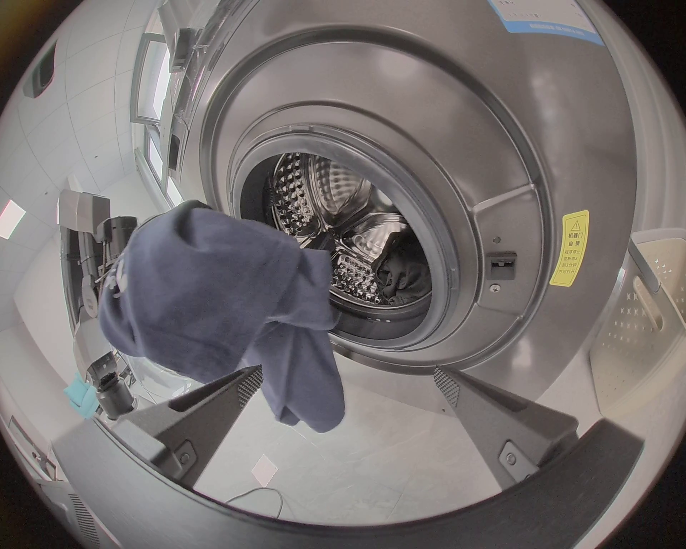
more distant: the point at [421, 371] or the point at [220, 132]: point at [421, 371]
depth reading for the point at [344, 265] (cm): 57.4
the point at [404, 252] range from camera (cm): 35.9
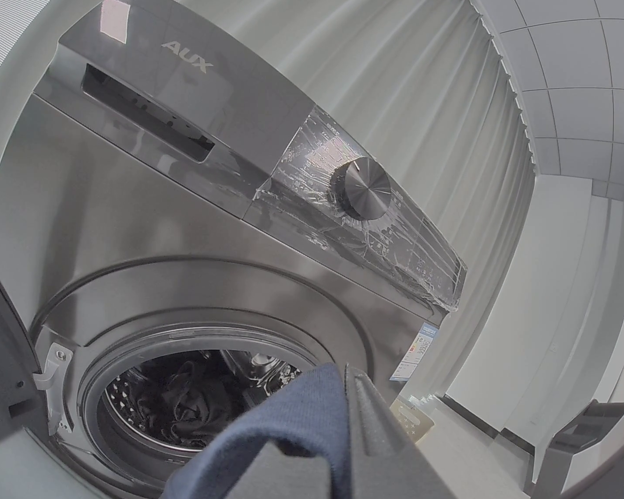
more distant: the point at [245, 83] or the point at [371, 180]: point at [371, 180]
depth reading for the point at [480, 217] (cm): 131.3
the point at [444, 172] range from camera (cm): 102.8
